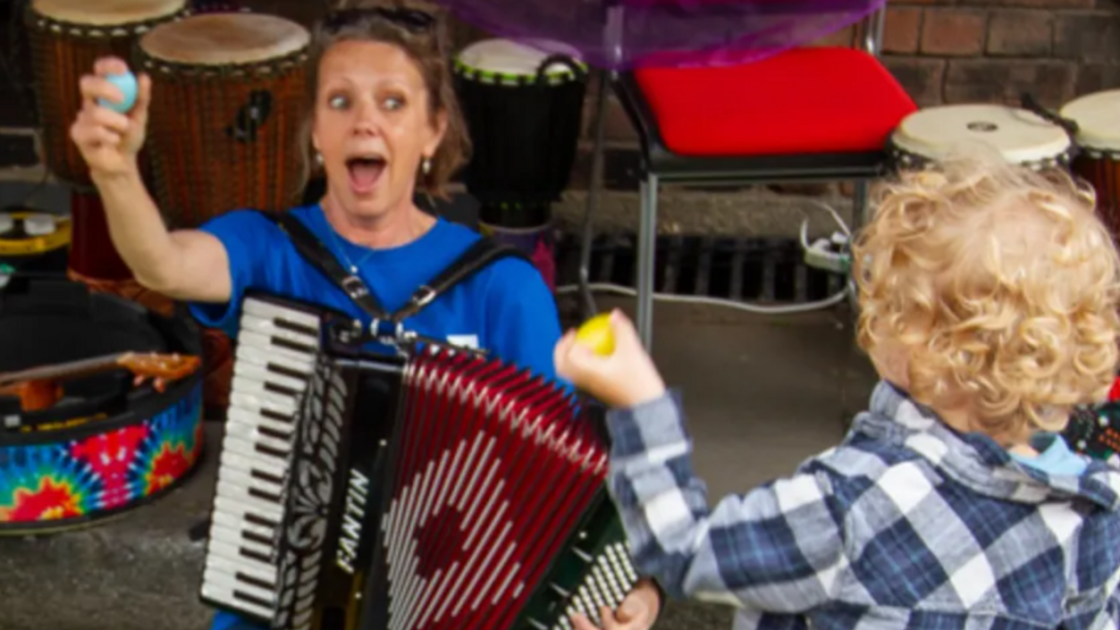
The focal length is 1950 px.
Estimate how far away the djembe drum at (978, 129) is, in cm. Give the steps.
Opposite edges: (889, 136), (1071, 137)
Physical span ≈ 30.6 cm
Apparent span = √((1071 − 889)² + (137 − 136)²) = 182 px
Depth = focal length × physical span / apparent span = 1950 × 30.6 / 182 = 327.9 cm
